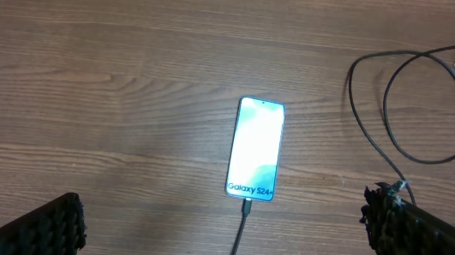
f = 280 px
**how wide the phone is? [m]**
0.074

**The phone, length end to end? [m]**
0.157

